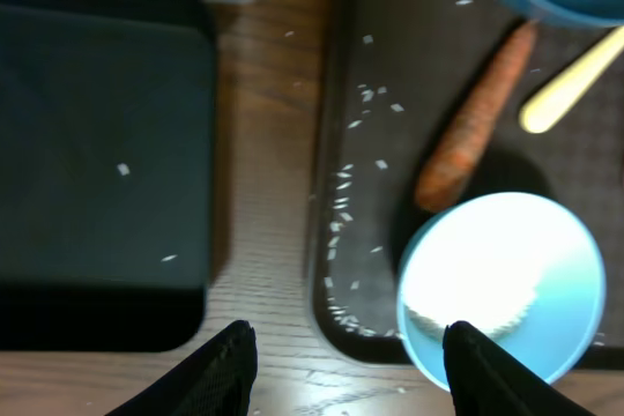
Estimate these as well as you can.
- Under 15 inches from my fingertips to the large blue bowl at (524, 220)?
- yes
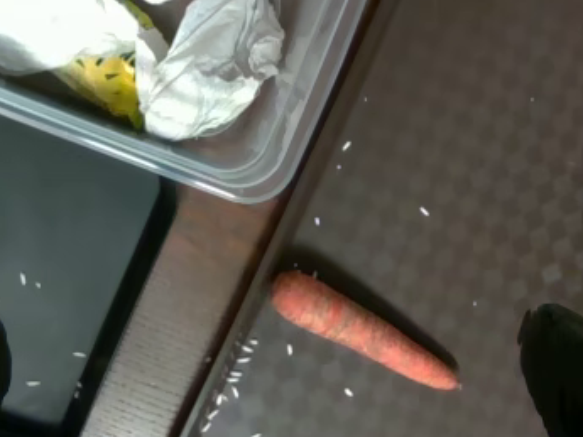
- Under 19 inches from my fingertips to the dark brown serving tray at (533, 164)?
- yes
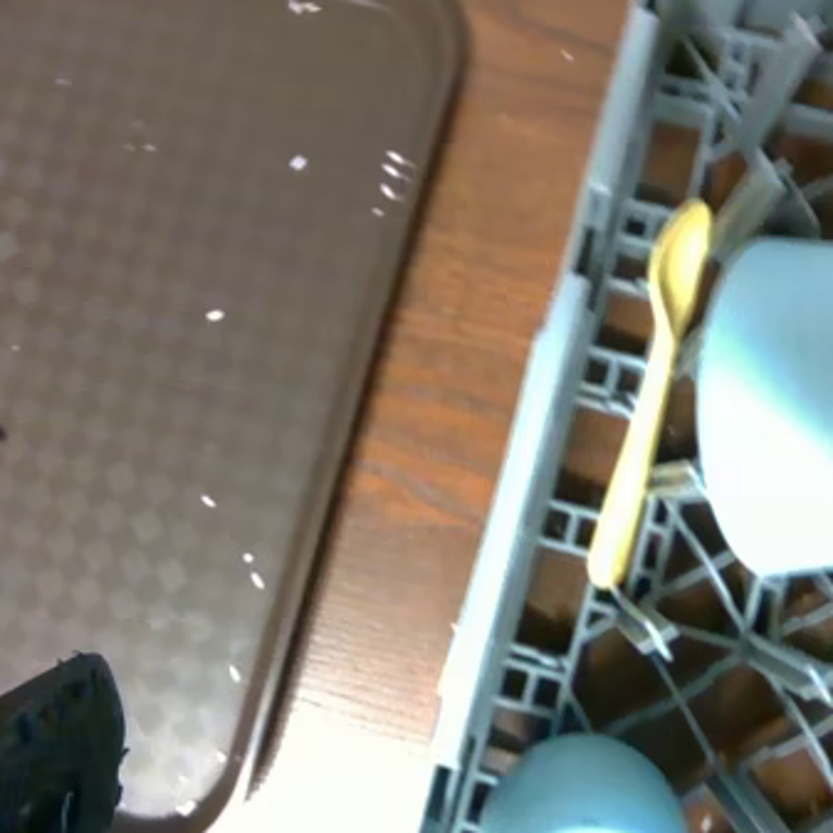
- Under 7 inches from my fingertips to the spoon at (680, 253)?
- no
